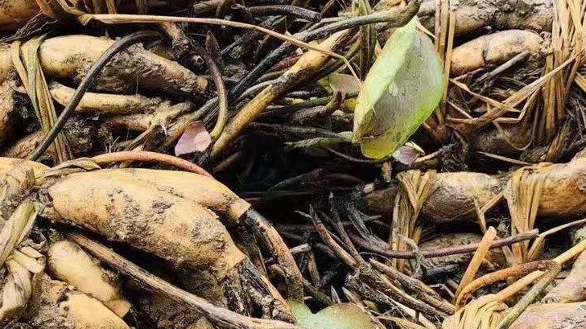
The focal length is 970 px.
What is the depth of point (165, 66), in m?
0.71
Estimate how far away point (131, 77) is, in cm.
71.0
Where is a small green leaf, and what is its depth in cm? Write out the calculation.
Location: (398, 92)
Edge pixels: (369, 158), (423, 30)
Apparent span = sqrt((423 - 369)^2 + (158 - 30)^2) = 139 px
True span ≈ 9.5 cm
Distance = focal length * true span / apparent span = 970 * 9.5 / 139 = 66.3 cm
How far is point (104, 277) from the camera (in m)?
0.60
